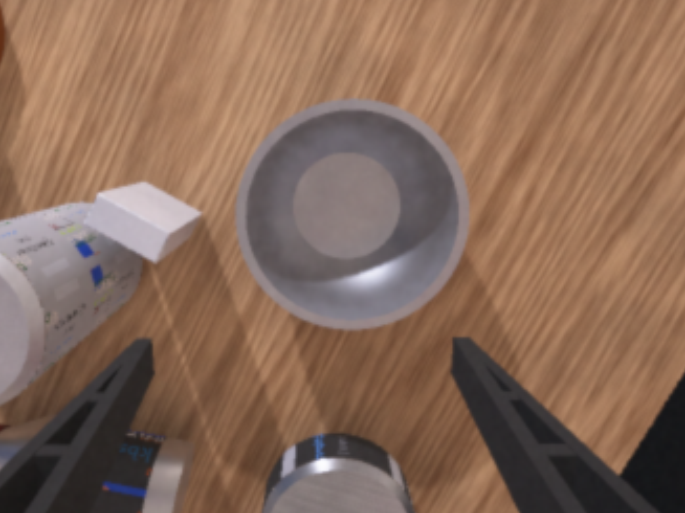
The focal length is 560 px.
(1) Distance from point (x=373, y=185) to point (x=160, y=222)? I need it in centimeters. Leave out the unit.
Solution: 11.6
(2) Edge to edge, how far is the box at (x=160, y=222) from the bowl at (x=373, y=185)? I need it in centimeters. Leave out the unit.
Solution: 2.6
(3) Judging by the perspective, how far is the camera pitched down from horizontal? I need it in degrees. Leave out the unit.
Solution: 78
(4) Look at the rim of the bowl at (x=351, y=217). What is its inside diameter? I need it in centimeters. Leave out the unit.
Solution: 9.8
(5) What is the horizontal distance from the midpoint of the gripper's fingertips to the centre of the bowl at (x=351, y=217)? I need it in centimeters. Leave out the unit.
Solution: 2.5
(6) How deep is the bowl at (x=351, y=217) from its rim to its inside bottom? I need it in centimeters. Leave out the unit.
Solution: 4.5
